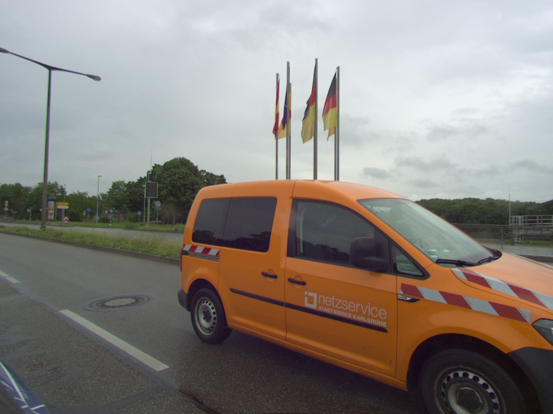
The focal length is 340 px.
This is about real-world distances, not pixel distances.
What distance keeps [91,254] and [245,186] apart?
9.69m

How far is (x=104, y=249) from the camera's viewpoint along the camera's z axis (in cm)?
1262

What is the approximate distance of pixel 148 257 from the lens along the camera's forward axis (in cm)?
1045

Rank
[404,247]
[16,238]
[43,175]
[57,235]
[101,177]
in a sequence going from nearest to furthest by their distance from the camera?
[404,247] < [57,235] < [16,238] < [43,175] < [101,177]

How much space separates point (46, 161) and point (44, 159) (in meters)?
0.15

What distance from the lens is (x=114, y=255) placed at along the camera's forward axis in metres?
11.3

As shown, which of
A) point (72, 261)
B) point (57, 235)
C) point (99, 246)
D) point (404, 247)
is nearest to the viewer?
point (404, 247)

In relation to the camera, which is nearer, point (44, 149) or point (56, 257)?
point (56, 257)

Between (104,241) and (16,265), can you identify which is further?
(104,241)

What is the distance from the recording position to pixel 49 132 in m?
20.9

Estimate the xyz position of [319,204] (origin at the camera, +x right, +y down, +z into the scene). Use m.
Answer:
(0.59, -0.03, 4.67)

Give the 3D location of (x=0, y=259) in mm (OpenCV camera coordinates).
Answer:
(-8153, 1518, 10408)

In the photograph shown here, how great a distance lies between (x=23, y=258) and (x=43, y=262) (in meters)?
1.32

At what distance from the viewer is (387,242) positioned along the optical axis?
12.9 ft

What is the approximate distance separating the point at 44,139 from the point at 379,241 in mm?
22802

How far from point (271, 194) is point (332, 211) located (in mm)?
995

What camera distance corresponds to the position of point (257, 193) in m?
4.00

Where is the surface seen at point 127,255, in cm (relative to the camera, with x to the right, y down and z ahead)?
(-480, 153, 1124)

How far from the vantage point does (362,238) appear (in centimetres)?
376

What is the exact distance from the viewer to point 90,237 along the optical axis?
15.5 m

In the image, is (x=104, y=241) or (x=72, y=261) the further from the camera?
(x=104, y=241)

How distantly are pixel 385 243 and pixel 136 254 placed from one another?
921cm

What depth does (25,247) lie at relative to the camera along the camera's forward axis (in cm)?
1435
